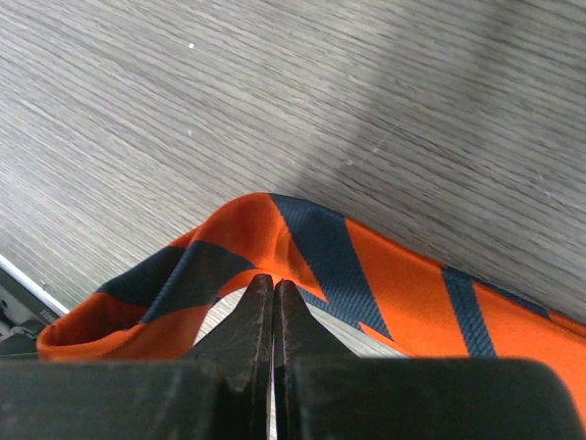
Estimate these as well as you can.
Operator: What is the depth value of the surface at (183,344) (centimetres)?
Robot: That's 11.4cm.
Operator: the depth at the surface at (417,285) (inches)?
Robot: It's roughly 5.1in from the lens.
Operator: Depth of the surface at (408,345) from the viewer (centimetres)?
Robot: About 13.6cm from the camera.
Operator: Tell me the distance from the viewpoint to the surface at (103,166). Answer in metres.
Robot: 0.198m or so.
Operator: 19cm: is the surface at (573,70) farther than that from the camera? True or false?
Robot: false
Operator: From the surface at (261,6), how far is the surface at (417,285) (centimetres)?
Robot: That's roughly 9.5cm.
